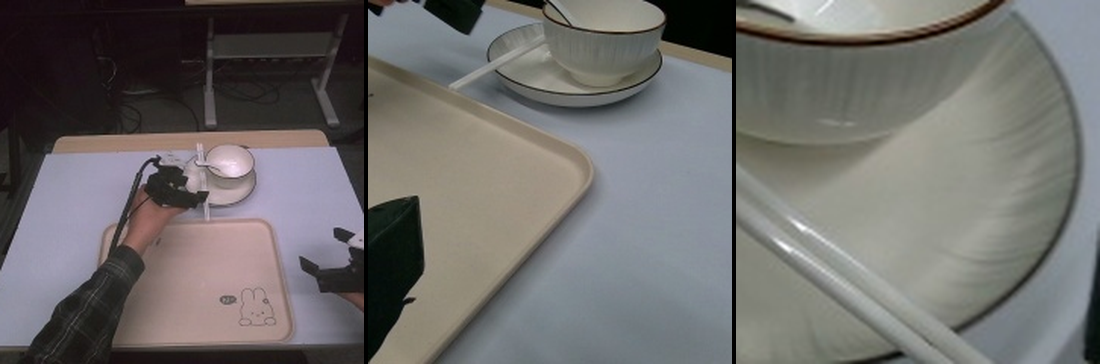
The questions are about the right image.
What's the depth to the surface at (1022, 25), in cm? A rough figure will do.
23 cm
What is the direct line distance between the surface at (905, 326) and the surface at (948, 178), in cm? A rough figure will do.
8 cm
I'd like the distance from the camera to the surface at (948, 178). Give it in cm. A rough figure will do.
21 cm
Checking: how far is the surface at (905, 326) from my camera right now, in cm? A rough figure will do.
15 cm
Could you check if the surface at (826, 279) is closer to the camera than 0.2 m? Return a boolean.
true
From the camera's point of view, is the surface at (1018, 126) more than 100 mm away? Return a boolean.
true
